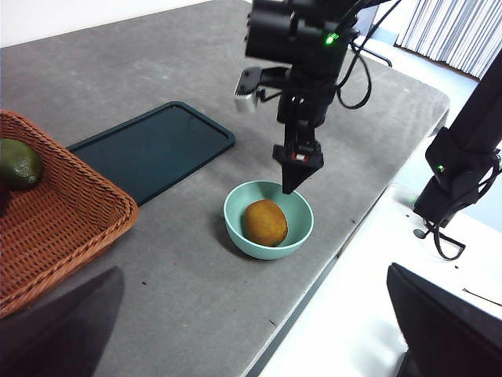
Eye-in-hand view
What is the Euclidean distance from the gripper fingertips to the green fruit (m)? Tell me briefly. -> Around 0.448 meters to the green fruit.
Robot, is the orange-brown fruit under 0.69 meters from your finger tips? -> yes
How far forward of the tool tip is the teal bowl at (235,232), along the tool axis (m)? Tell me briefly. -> 0.288 meters more.
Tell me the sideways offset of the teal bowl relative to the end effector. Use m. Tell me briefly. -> Best guess: 0.027 meters left.
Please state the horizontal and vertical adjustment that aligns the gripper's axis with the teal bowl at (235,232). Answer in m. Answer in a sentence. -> The gripper should go 0.027 meters left and 0.134 meters down.
